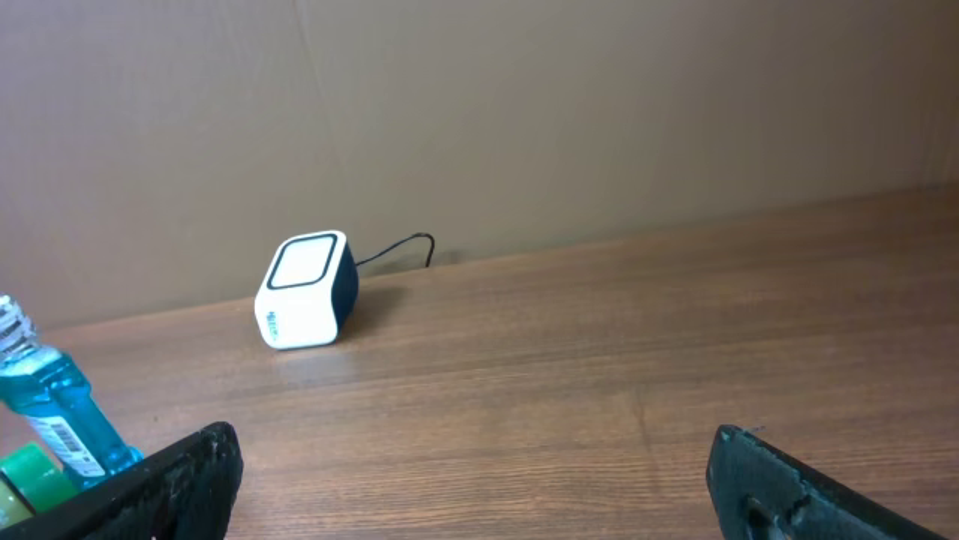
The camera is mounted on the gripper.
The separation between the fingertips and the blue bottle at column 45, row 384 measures 346 millimeters.
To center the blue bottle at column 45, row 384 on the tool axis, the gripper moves 273 millimeters left and 123 millimeters down.
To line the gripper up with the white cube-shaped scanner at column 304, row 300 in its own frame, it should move 178 millimeters left and 167 millimeters down.
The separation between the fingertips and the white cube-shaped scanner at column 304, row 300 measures 443 millimeters.
